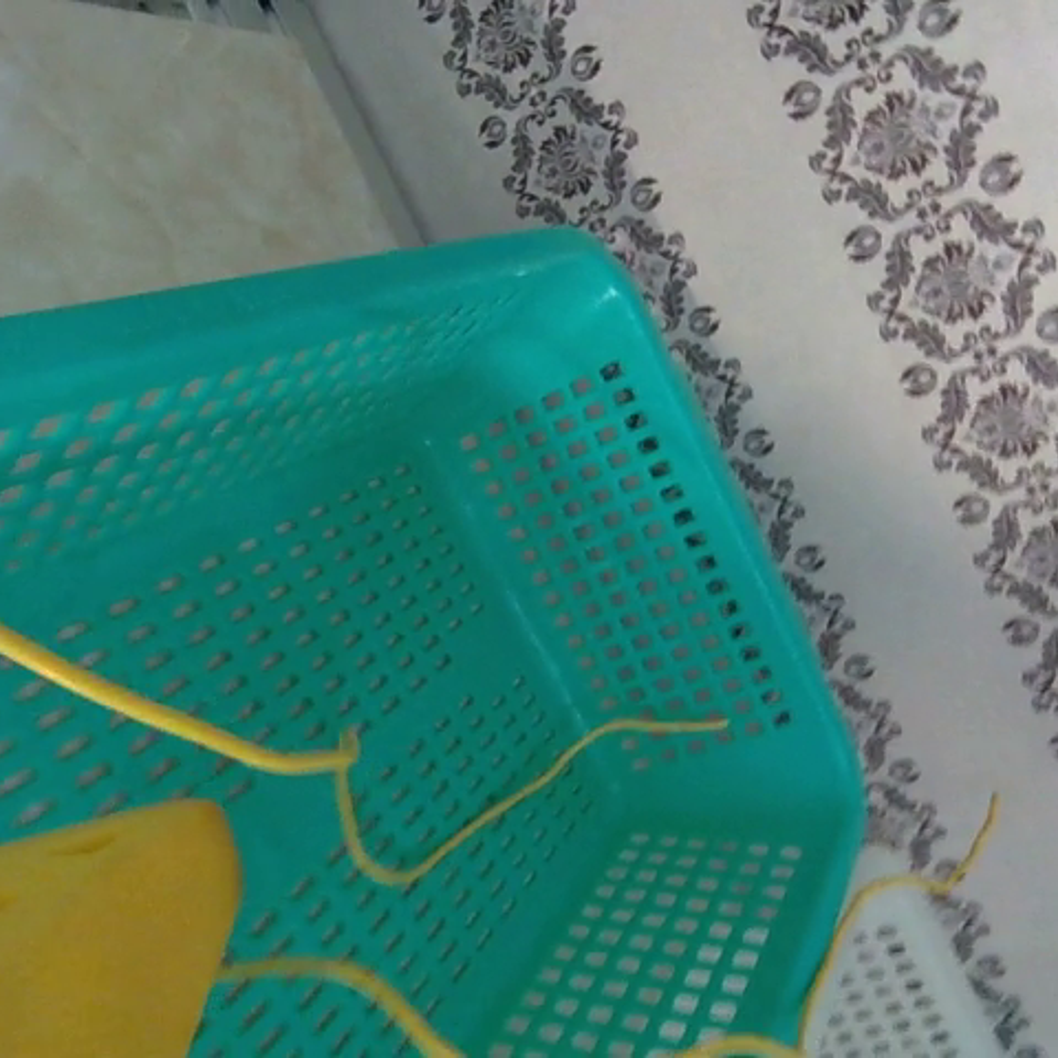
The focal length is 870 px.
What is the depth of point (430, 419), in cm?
34.3
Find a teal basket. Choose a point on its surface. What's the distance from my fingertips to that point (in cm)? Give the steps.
Where the fingertips would meet: at (667, 852), depth ~ 9.4 cm
Teal basket: at (413, 497), depth ~ 34.4 cm
Forward = object depth - fingertip depth = 34.4 - 9.4 = 25.0 cm
Right of the fingertips ~ -9.8 cm
Down from the fingertips ~ -5.0 cm
Straight-line distance = sqrt(forward**2 + right**2 + down**2) = sqrt(25.0**2 + (-9.8)**2 + (-5.0)**2) = 27.3 cm
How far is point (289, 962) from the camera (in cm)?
24.5
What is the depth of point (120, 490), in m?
0.214
